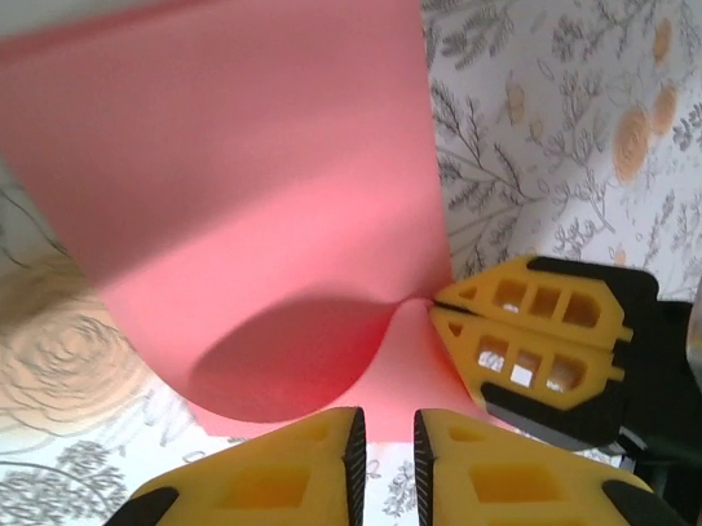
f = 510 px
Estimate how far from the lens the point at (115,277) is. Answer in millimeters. 114 mm
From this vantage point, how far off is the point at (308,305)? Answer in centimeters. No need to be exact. 15 cm
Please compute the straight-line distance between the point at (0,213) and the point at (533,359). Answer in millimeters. 137 mm
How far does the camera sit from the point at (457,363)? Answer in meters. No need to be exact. 0.16 m
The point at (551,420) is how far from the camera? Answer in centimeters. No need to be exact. 14 cm
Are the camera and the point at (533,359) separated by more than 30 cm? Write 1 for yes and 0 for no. 0
